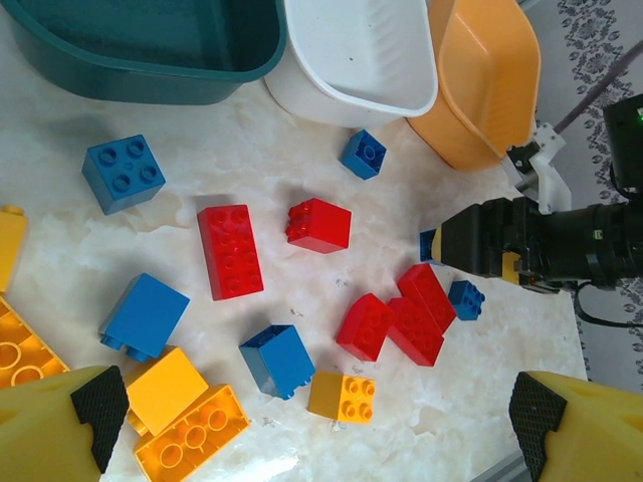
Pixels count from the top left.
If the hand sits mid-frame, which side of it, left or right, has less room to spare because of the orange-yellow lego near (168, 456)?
Left.
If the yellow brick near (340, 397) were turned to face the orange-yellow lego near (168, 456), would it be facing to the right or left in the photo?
Left.
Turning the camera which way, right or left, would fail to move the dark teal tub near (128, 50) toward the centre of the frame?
Right.
